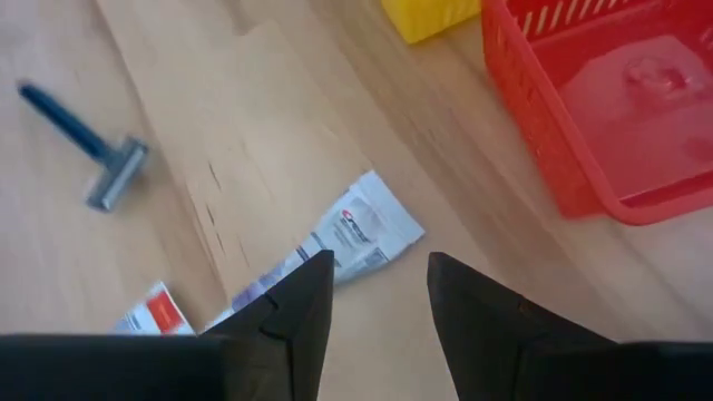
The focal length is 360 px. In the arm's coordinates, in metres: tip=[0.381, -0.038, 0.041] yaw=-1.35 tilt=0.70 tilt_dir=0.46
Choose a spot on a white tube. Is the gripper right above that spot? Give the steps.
White tube: at (357, 234)
Going straight down, the gripper lands at: (401, 282)
Offset right in the picture ≈ -0.016 m
Offset up in the picture ≈ 0.019 m
Picture right, in the arm's axes = (cos(yaw), sin(yaw)) = (cos(-1.35), sin(-1.35)) = (0.219, -0.976)
Picture up, in the arm's axes = (-sin(yaw), cos(yaw)) = (0.976, 0.219)
Move = offset right × picture right + offset up × picture up = -0.016 × (0.219, -0.976) + 0.019 × (0.976, 0.219) = (0.015, 0.020) m
Target = tip + move = (0.381, -0.038) + (0.015, 0.020) = (0.396, -0.018) m
Length of the move = √(0.015² + 0.020²) = 0.025 m
Lined up (within 0.02 m)? 0.025 ≥ 0.02, so no
